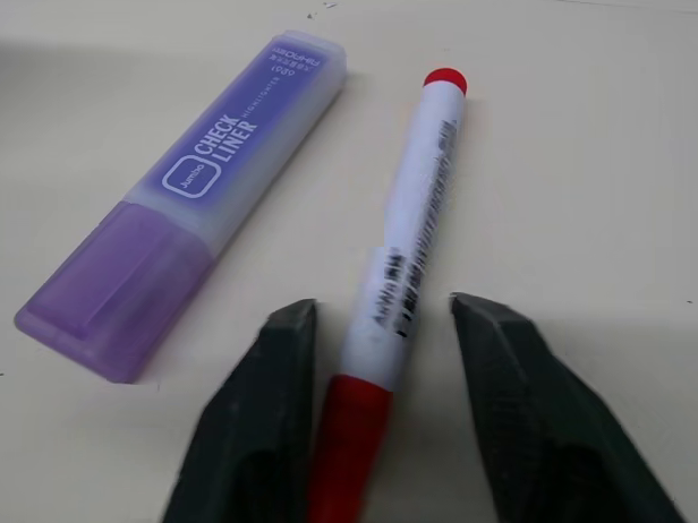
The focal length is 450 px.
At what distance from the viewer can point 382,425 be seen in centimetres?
8.9

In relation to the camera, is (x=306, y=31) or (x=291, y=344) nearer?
(x=291, y=344)

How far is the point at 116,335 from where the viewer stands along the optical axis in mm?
90

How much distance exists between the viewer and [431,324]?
104mm

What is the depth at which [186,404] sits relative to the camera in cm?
9.4

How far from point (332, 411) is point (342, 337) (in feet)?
0.06

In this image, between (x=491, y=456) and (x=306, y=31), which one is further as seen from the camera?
(x=306, y=31)

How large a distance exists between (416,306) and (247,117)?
0.223ft

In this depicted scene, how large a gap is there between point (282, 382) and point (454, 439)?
4.4 cm

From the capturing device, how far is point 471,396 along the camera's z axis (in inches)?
3.62

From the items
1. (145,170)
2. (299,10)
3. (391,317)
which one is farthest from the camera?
(299,10)

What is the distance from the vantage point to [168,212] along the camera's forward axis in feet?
0.34

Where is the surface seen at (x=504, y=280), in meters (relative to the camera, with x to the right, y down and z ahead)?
(0.038, 0.005, 0.111)

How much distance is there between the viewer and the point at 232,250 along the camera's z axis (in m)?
0.11

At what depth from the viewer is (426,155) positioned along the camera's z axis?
120 mm

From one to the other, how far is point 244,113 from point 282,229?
3.4cm

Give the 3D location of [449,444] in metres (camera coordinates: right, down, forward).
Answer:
(0.020, 0.037, 0.091)

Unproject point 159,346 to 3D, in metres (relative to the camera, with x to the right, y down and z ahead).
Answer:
(-0.043, 0.019, 0.100)

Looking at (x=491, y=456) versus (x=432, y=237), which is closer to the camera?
(x=491, y=456)

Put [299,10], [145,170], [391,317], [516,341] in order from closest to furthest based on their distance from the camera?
[516,341] < [391,317] < [145,170] < [299,10]

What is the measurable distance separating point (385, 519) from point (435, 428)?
20mm

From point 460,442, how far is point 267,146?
3.37 inches

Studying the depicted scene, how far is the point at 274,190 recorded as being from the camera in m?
0.12
